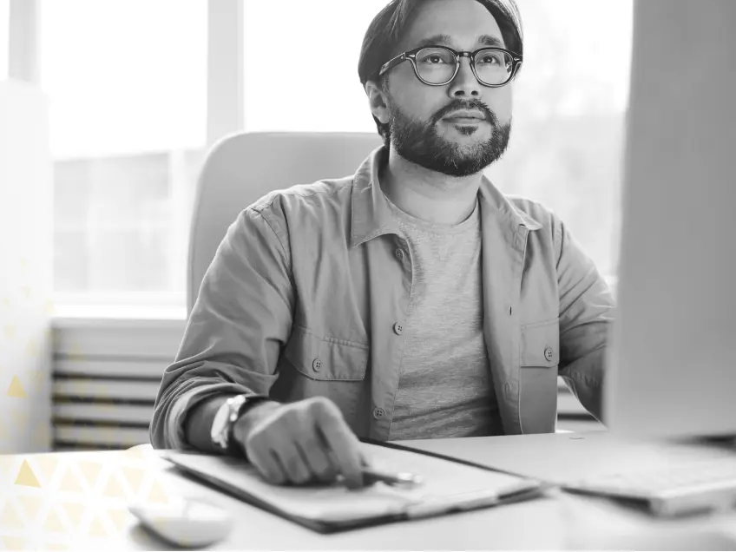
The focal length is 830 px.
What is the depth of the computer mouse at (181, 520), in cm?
51.9
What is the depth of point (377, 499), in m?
0.602
